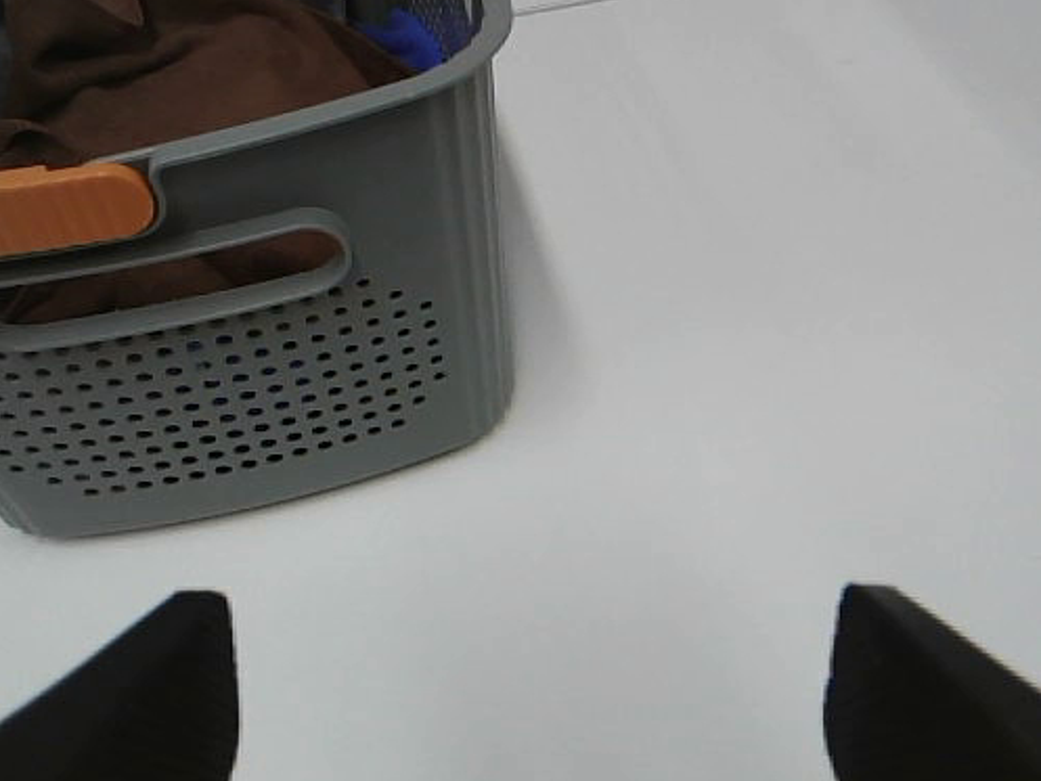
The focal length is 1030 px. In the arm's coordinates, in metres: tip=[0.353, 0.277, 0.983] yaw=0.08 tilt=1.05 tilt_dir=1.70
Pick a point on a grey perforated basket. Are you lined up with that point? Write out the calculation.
Grey perforated basket: pixel (244, 382)
Going straight down, the gripper lands: below the picture
Error right in the picture ≈ -0.111 m
Error up in the picture ≈ 0.187 m
Picture right, in the arm's axes = (cos(yaw), sin(yaw)) = (cos(0.08), sin(0.08)) = (0.997, 0.080)
Picture up, in the arm's axes = (-sin(yaw), cos(yaw)) = (-0.080, 0.997)
Move = error right · picture right + error up · picture up = -0.111 · (0.997, 0.080) + 0.187 · (-0.080, 0.997) = (-0.126, 0.178) m
Target = tip + move = (0.353, 0.277) + (-0.126, 0.178) = (0.227, 0.455) m
Distance to move = √((-0.126)² + 0.178²) = 0.218 m
Lined up (within 0.02 m)? 0.218 ≥ 0.02, so no
